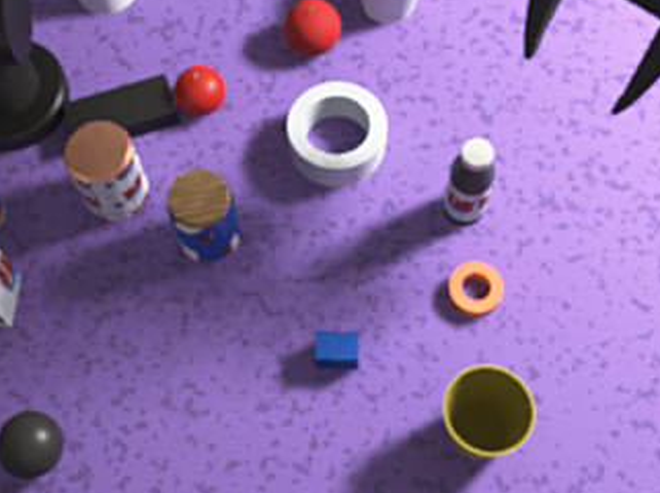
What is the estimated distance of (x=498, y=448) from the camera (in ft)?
3.500

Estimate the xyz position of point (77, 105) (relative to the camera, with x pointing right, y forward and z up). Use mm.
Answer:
(-295, 1188, 164)

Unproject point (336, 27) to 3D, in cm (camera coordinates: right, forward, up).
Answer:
(0.7, 120.6, 25.8)

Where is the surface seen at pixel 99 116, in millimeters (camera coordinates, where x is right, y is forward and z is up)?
(-267, 1183, 151)

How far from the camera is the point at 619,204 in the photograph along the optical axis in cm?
117.1

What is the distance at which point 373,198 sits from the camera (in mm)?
1176

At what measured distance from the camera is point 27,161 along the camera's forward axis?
119.7 centimetres

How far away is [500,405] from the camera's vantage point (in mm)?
1068

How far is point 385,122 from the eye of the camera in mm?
1158

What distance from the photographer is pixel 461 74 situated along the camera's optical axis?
1.234 metres

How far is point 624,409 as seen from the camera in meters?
1.087

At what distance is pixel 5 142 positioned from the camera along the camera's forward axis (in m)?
1.176
